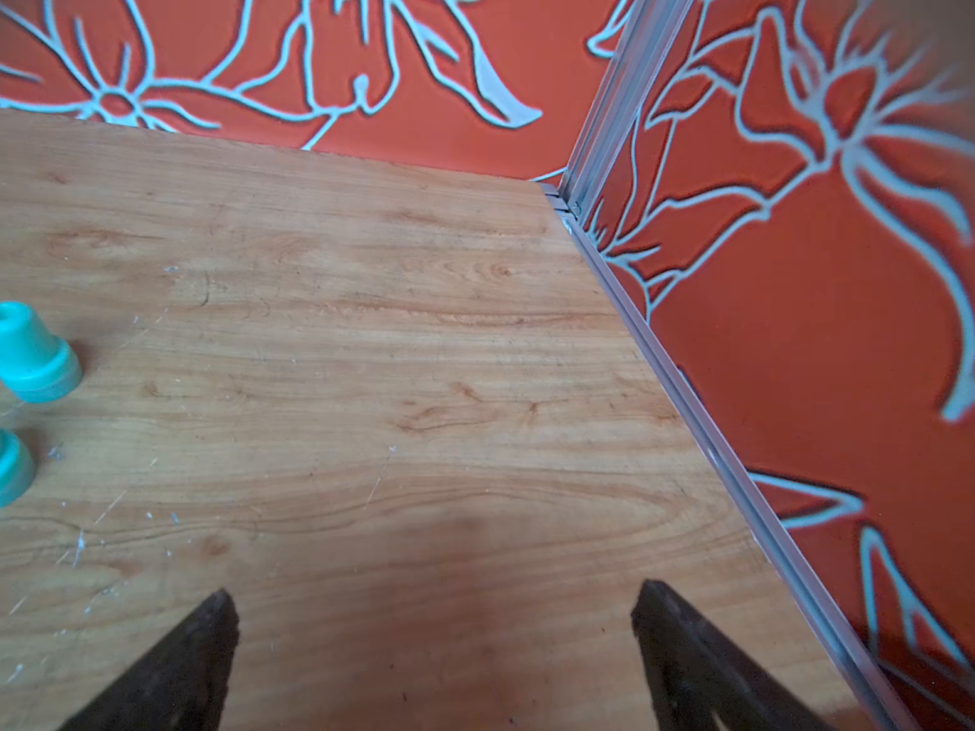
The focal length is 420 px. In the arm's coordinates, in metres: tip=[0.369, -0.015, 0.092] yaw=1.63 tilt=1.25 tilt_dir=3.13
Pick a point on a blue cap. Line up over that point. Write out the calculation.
Blue cap: at (37, 367)
Spot straight below the gripper: (394, 683)
Offset right in the picture: about -0.164 m
Offset up in the picture: about 0.094 m
Picture right, in the arm's axes = (cos(yaw), sin(yaw)) = (cos(1.63), sin(1.63)) = (-0.059, 0.998)
Picture up, in the arm's axes = (-sin(yaw), cos(yaw)) = (-0.998, -0.059)
Move = offset right * picture right + offset up * picture up = -0.164 * (-0.059, 0.998) + 0.094 * (-0.998, -0.059) = (-0.084, -0.169) m
New position = tip + move = (0.369, -0.015) + (-0.084, -0.169) = (0.285, -0.184) m
Distance to move = sqrt((-0.084)^2 + (-0.169)^2) = 0.189 m
Lined up to begin with (within 0.02 m)? 0.189 >= 0.02, so no
